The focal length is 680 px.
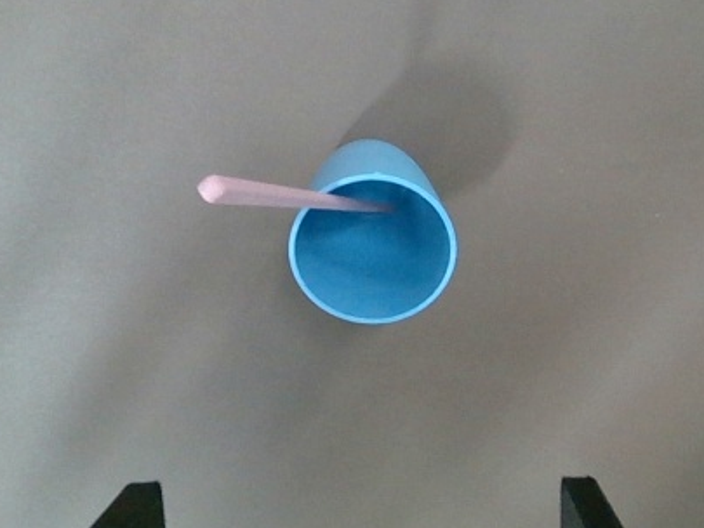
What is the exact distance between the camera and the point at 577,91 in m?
0.383

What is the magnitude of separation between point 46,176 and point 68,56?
2.86 inches

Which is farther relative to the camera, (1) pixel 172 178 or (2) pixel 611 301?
(2) pixel 611 301

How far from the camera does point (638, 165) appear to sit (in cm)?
40.3

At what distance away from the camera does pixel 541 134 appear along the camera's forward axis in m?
0.395

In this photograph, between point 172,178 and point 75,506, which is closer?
point 172,178

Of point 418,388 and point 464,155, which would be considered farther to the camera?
point 418,388

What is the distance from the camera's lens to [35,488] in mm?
508

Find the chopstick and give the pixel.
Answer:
(275, 191)

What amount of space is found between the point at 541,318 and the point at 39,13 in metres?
0.352

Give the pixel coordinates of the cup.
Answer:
[372, 256]

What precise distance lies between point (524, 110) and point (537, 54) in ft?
0.108

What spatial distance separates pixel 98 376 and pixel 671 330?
39.4cm

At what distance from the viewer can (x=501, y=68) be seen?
378 millimetres

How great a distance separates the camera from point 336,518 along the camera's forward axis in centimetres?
52.6

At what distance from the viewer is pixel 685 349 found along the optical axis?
1.519ft

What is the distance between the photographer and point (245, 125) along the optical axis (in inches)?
15.49

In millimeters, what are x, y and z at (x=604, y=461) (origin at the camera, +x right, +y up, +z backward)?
(194, -152, -506)

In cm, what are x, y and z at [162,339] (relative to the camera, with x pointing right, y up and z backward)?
(-12.3, -4.9, -45.5)
